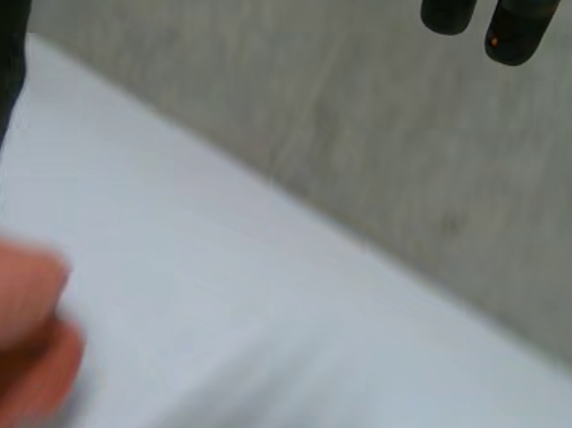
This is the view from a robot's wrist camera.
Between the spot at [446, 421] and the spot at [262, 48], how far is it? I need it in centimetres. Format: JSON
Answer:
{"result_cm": 46.3}
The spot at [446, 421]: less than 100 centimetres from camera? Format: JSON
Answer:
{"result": true}
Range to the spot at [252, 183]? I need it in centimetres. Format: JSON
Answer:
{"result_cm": 71.4}
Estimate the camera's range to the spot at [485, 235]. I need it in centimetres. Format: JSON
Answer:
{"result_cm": 64.2}
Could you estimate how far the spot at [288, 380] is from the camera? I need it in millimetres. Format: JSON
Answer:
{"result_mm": 404}
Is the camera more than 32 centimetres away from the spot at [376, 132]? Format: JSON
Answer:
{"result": true}
